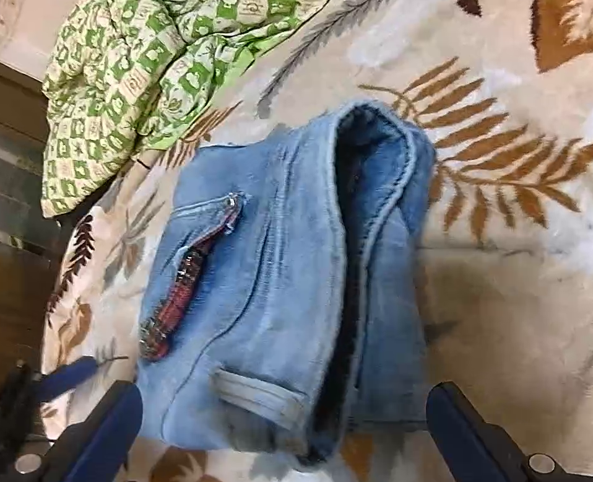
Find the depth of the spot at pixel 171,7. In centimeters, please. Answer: 51.1 centimeters
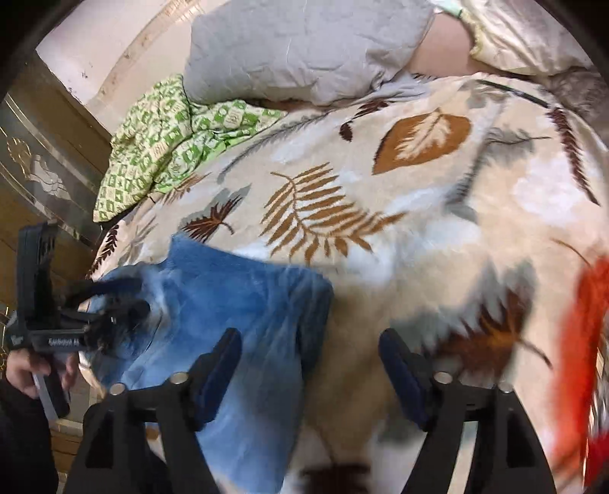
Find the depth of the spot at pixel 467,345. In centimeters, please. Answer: 12.5 centimeters
